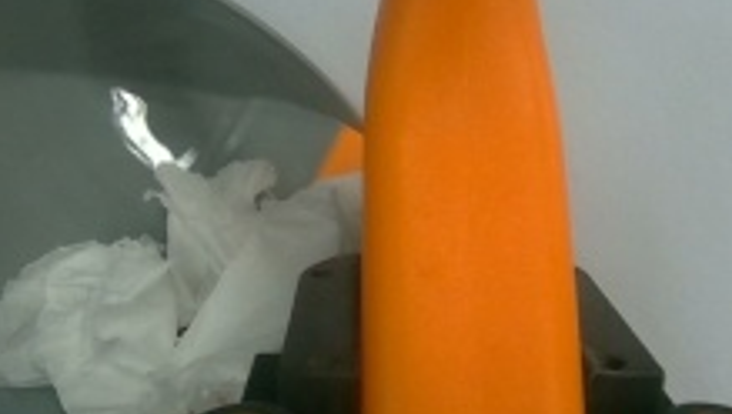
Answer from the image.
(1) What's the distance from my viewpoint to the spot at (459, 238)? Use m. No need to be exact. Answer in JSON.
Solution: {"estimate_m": 0.08}
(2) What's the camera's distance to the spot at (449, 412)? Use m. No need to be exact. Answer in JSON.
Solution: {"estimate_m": 0.07}
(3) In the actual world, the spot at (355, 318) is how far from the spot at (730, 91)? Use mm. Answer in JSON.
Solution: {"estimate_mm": 160}
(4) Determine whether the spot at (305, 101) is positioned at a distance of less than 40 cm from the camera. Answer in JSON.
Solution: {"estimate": true}
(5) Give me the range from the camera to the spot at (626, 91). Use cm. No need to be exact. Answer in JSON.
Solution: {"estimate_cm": 20}
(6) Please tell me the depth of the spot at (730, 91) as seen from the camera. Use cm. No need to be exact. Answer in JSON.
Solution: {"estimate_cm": 20}
